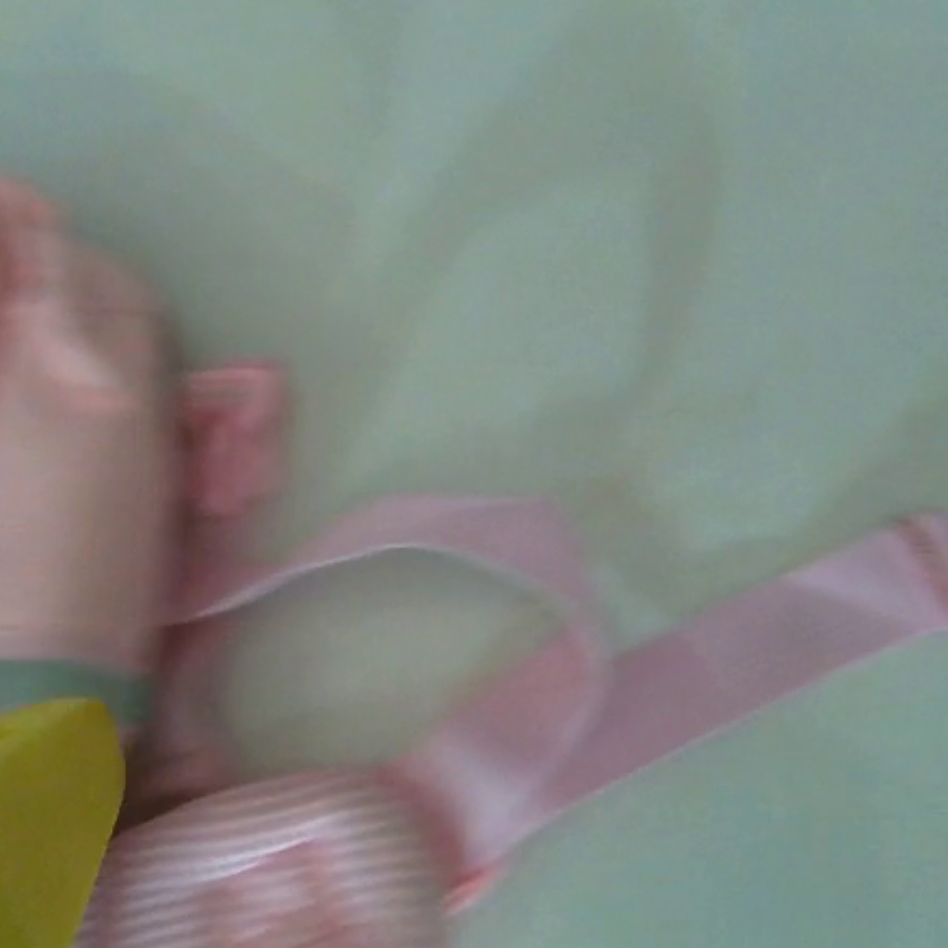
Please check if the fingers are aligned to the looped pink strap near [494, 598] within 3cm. No
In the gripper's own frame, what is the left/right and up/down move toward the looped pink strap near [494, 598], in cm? Left: 1.1cm and down: 5.5cm
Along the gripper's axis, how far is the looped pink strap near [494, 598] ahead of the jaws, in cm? 10.0cm
